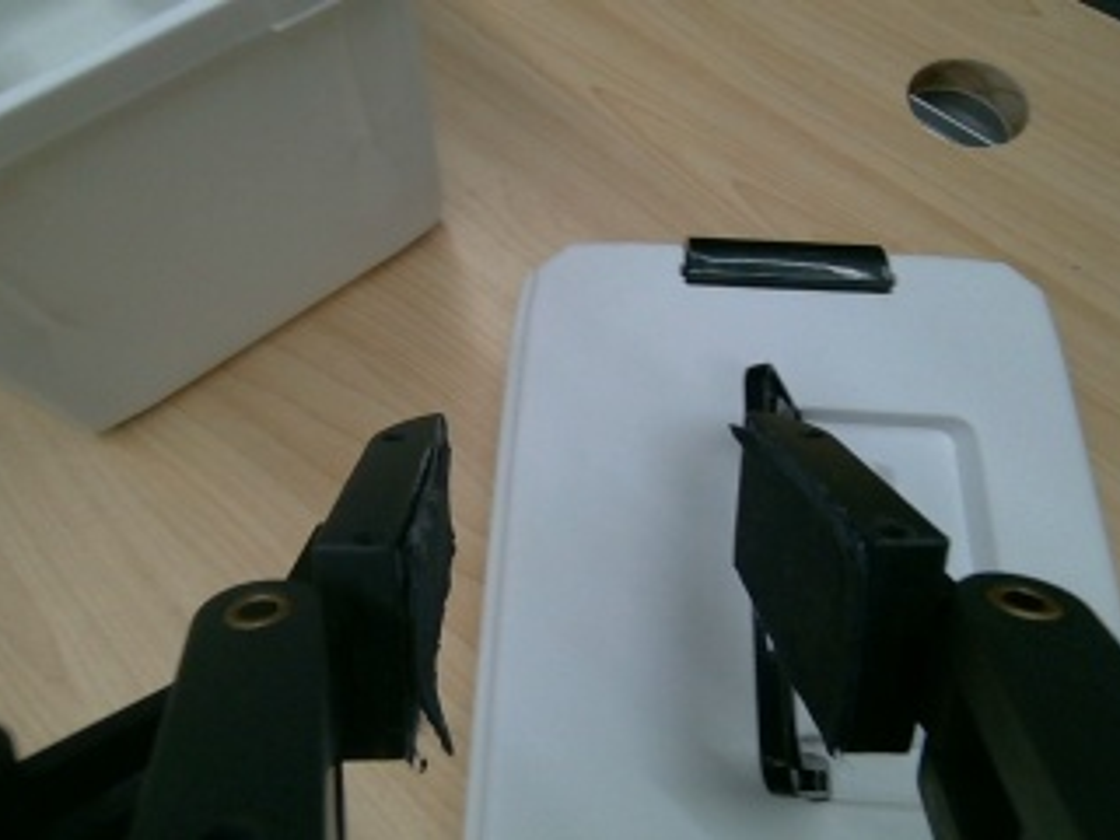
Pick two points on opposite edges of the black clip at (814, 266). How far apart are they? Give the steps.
Real span ≈ 6.7 cm
Opposite edges: (683, 260), (890, 270)
Span in pixels = √((890 - 683)² + (270 - 260)²) = 207 px
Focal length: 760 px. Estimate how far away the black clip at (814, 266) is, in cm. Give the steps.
Depth = focal length × real span / span in pixels = 760 × 6.7 / 207 = 24.6 cm
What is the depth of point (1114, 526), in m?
0.24
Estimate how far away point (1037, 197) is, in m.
0.29
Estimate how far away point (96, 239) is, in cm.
19.3
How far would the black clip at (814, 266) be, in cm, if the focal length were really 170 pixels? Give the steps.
Depth = focal length × real span / span in pixels = 170 × 6.7 / 207 = 5.5 cm
